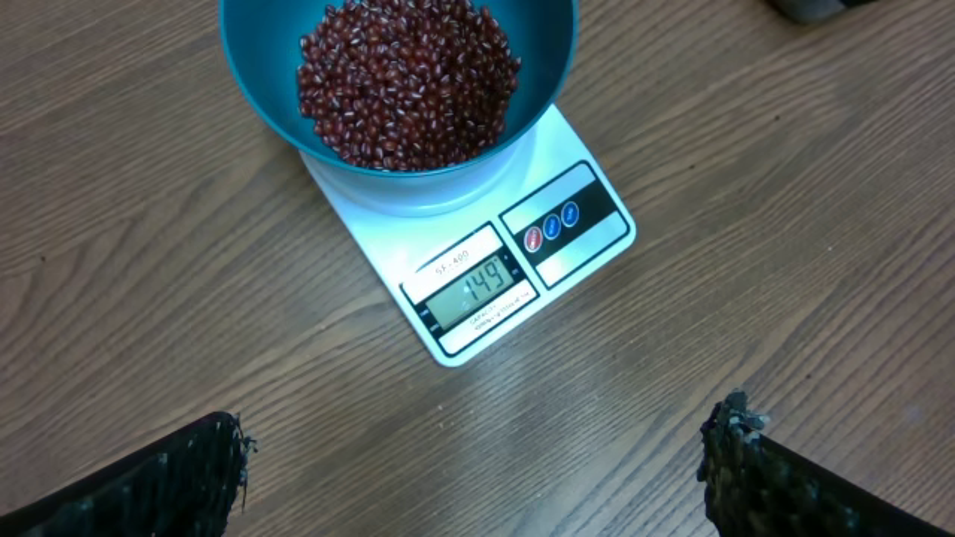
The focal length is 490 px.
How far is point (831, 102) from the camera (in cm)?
34.9
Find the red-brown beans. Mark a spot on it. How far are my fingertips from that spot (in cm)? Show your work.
Where the fingertips would meet: at (475, 441), depth ≈ 9.5 cm
Red-brown beans: at (403, 82), depth ≈ 26.2 cm
Forward = object depth − fingertip depth = 26.2 − 9.5 = 16.7 cm
Right of the fingertips ≈ -4.0 cm
Down from the fingertips ≈ -13.5 cm
Distance = √(forward² + right² + down²) = √(16.7² + (-4.0)² + (-13.5)²) = 21.8 cm
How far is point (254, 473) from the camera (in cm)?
28.3
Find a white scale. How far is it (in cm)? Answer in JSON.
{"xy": [581, 157], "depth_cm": 30.5}
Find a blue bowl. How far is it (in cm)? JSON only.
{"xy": [245, 44], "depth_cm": 22.8}
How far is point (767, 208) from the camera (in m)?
0.333
